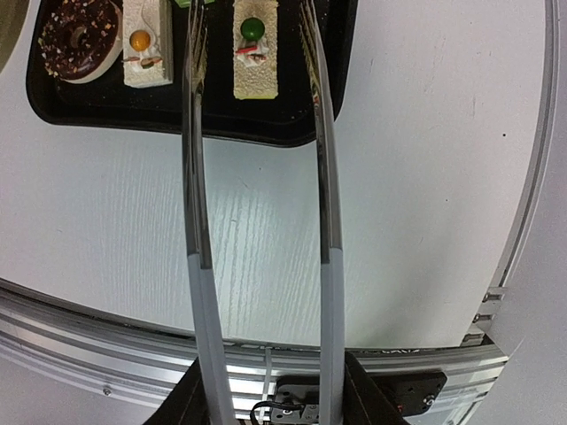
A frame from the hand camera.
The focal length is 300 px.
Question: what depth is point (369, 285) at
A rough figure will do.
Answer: 26cm

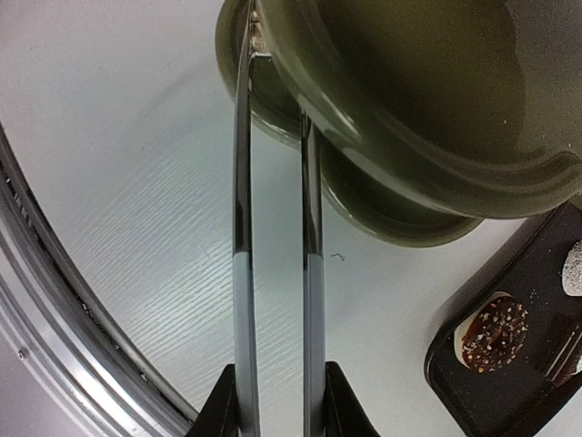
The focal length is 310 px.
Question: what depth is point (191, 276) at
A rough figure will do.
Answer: 21cm

